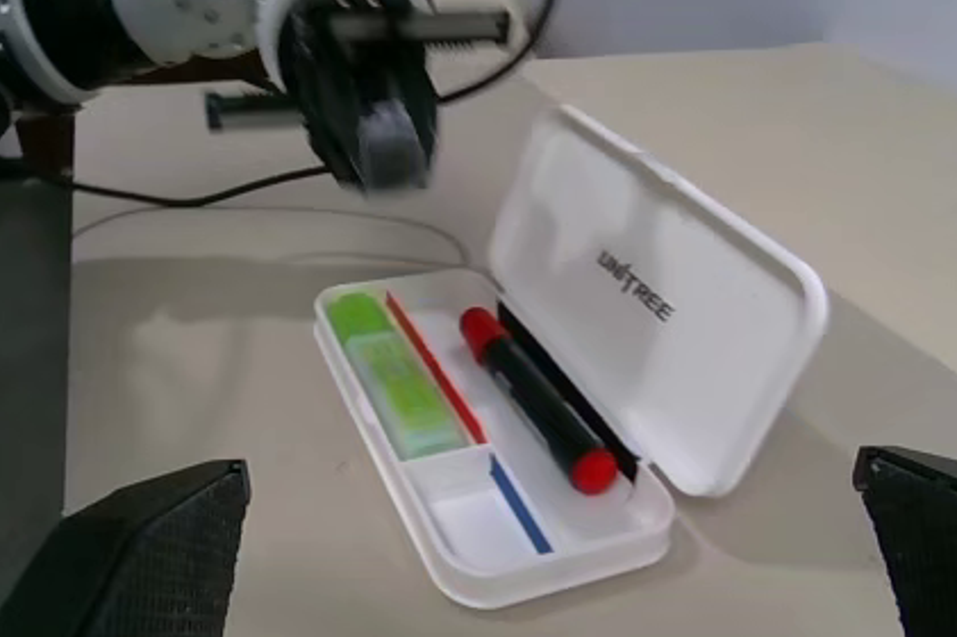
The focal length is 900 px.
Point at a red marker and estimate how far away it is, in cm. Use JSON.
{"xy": [578, 451], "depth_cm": 31.1}
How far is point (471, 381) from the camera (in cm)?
37.5
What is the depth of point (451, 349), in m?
0.39
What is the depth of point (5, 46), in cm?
36.8
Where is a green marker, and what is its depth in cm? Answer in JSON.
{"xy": [421, 428], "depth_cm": 33.4}
